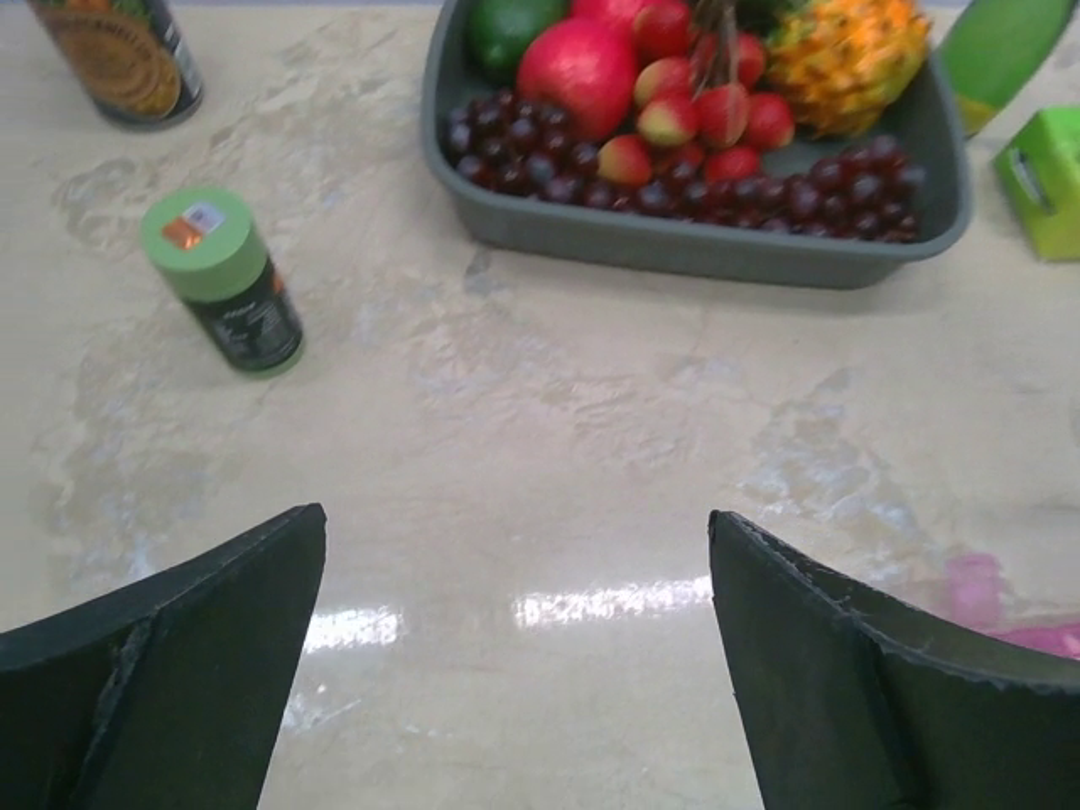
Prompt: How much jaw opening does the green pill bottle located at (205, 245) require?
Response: About 4.4cm.

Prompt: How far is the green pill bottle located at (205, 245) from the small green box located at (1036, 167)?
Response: About 54.5cm.

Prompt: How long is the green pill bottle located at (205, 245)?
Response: About 10.8cm.

